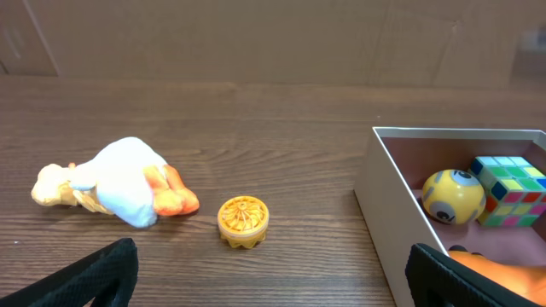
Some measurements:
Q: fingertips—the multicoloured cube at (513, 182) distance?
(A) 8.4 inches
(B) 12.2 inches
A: (B)
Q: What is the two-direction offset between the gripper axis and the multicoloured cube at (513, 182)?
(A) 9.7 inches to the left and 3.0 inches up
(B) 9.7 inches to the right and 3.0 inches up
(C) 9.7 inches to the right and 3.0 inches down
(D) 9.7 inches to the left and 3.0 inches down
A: (C)
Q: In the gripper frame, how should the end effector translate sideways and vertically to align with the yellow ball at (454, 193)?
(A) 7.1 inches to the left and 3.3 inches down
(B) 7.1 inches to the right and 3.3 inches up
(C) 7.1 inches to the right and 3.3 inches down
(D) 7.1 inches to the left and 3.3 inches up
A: (C)
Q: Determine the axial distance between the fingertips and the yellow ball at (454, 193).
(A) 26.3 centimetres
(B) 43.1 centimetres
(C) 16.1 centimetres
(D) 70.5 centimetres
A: (C)
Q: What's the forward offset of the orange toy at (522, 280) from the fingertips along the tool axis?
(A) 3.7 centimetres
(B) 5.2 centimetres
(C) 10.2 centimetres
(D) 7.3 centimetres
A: (B)
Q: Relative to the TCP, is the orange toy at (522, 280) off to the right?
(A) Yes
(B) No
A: (A)
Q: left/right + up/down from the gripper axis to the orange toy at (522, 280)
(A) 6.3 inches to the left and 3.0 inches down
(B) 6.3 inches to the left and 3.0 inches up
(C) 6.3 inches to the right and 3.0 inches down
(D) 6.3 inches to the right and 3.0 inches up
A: (C)
